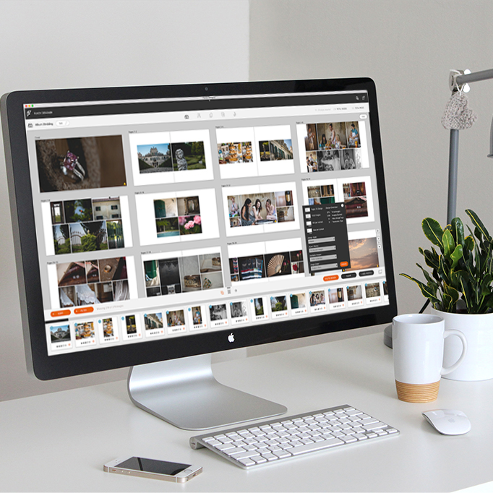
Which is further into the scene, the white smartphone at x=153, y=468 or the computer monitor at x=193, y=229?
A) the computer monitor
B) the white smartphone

A)

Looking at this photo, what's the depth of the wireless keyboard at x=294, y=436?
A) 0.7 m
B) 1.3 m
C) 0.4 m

B)

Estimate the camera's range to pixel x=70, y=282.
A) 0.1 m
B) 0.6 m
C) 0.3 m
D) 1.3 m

D)

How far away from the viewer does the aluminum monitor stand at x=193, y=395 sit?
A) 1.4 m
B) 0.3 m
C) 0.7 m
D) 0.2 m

A)

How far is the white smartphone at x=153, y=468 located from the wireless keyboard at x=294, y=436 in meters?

0.2 m

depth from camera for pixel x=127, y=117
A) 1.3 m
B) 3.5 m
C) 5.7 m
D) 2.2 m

A)

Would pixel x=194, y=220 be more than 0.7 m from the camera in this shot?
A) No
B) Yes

B)

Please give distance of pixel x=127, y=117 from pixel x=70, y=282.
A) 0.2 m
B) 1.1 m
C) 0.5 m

A)

